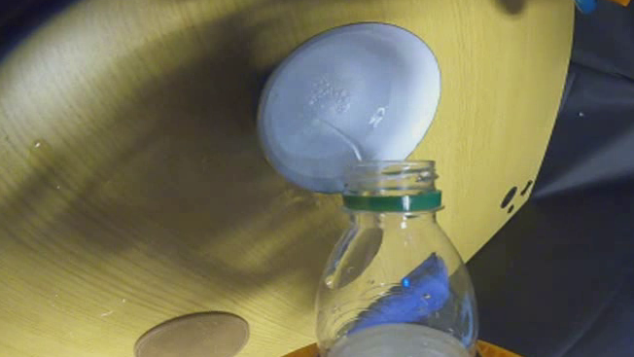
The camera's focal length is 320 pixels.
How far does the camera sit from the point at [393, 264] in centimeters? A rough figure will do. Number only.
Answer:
9
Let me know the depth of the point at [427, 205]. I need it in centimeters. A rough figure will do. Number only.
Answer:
9
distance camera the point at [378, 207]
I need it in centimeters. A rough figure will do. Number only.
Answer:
9
